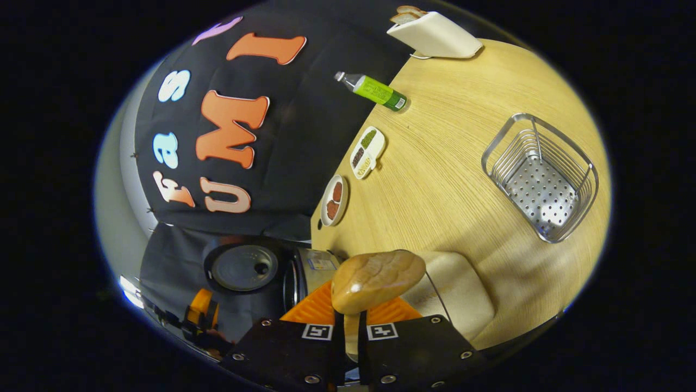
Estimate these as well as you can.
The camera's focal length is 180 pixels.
The spot at pixel (280,195) — depth?
869 millimetres or so.

What's the z-distance of the spot at pixel (405,209) from the camera?
357 millimetres, roughly.

What depth does the camera see the spot at pixel (401,178) at?
Its depth is about 392 millimetres.

what's the real distance the spot at pixel (405,209) to the spot at pixel (432,213)
Around 75 millimetres.

distance from camera to the spot at pixel (480,202)?
204 millimetres, roughly.

